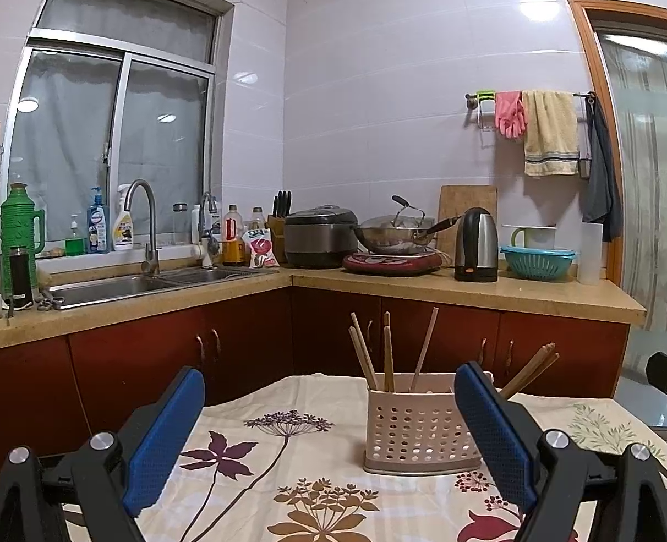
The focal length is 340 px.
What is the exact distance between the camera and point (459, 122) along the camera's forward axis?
1.327 metres

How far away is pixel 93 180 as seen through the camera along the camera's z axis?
1.175 m

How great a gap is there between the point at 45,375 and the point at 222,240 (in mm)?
1005

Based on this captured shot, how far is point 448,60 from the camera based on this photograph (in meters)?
1.299

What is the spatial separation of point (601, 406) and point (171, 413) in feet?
2.638

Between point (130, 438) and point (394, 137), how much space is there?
1.637m

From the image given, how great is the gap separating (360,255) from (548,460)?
118.9cm

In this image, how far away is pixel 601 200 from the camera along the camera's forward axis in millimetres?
932

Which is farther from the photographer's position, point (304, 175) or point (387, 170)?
point (304, 175)

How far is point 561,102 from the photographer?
3.216 ft

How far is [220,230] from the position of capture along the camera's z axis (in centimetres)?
144.9

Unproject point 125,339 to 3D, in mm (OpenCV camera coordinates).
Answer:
(-508, 166, 701)

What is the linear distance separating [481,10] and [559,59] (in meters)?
0.451

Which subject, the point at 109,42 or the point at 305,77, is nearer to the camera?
the point at 109,42

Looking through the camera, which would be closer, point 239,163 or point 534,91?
point 534,91

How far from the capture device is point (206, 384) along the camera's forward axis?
0.902 meters

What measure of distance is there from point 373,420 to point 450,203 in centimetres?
116.0

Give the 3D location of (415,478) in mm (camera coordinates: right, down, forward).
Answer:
(122, 305, 419)

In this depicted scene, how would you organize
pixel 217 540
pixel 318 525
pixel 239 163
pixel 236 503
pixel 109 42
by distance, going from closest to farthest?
pixel 217 540 → pixel 318 525 → pixel 236 503 → pixel 109 42 → pixel 239 163

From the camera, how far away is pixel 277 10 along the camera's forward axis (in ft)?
5.694

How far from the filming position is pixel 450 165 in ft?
4.533

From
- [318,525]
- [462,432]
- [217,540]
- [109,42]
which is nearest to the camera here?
[217,540]

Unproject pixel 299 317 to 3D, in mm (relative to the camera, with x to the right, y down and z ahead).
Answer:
(-125, 170, 1215)
